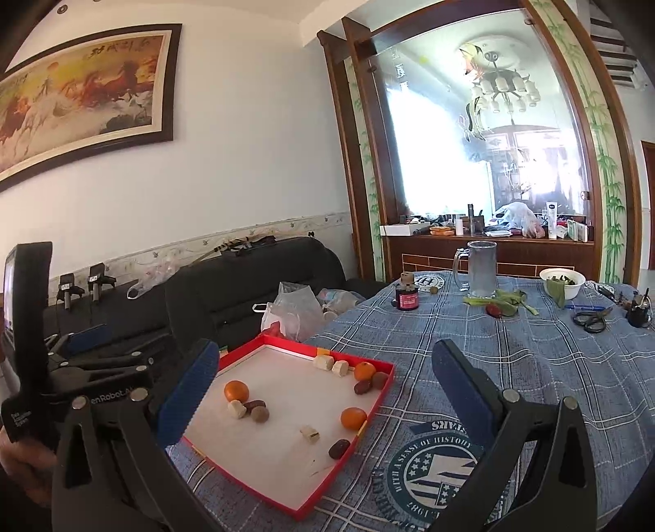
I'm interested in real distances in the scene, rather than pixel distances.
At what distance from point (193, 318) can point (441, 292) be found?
989mm

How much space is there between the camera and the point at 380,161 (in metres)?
1.443

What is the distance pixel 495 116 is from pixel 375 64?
939mm

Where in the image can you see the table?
(553, 368)

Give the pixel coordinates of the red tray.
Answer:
(370, 409)

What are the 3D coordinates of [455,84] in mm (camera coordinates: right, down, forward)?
(726, -1028, 963)

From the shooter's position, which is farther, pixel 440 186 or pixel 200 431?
pixel 440 186

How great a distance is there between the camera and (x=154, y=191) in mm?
1073

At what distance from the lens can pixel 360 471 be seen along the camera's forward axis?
0.200m

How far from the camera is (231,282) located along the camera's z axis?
116.6cm

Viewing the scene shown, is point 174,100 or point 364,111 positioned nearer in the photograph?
point 174,100

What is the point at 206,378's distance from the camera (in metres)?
0.087

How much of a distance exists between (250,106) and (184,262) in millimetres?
1073

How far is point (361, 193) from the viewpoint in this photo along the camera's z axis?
1.671 m

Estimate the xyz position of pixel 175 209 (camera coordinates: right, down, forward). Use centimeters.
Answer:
(-80.5, -33.2, 116.7)

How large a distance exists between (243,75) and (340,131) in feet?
2.642

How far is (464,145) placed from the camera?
1.095 metres

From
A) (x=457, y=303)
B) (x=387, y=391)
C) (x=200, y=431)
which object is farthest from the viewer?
(x=457, y=303)

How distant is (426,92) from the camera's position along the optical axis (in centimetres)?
113.2
